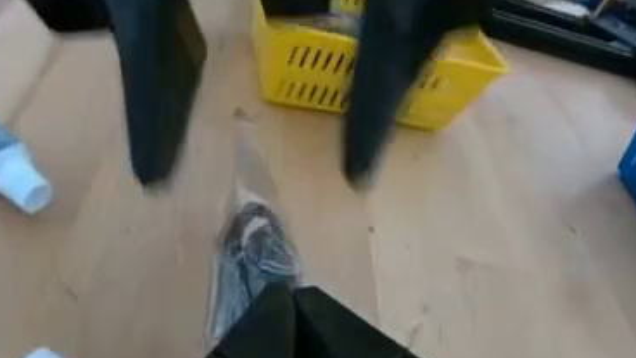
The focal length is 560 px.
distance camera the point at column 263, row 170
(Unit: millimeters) Approximately 303 mm.
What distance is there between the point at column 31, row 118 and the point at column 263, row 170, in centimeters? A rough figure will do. I'd say 12 cm.
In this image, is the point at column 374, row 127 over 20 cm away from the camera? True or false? False.
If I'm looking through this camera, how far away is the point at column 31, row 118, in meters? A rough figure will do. Roughly 0.27 m from the viewpoint.
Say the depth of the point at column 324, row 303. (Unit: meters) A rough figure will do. 0.09 m.
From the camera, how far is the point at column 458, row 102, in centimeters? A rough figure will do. The camera is 37 cm from the point at column 458, row 102.
